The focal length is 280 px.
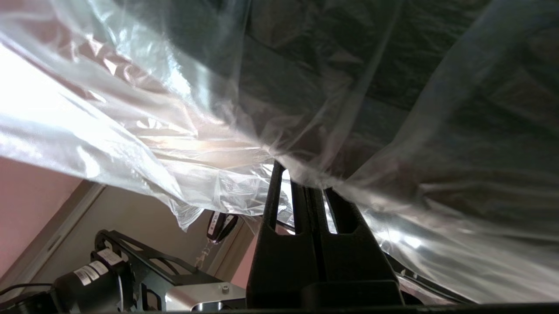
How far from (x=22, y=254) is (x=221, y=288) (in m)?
0.402

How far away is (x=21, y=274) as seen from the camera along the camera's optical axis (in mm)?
513

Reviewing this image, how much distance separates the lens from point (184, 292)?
39.5 cm

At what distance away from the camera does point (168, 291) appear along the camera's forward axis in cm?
40.3

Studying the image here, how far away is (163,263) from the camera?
0.490m

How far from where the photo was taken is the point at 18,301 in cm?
39.5

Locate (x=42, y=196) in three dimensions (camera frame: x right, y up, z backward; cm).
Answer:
(-45.3, -7.4, -53.6)

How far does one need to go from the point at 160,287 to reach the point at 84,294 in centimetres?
11.6

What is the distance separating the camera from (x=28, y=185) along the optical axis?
1.709 feet

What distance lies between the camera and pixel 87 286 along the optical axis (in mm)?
429

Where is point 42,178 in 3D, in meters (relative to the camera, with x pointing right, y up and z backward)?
(-0.453, -0.041, -0.536)

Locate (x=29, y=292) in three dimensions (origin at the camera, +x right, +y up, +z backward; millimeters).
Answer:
(-369, -201, -416)

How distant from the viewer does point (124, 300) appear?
462mm

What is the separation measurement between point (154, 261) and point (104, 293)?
0.084 meters

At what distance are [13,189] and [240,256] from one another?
85.7 centimetres

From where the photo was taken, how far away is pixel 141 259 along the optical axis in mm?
450
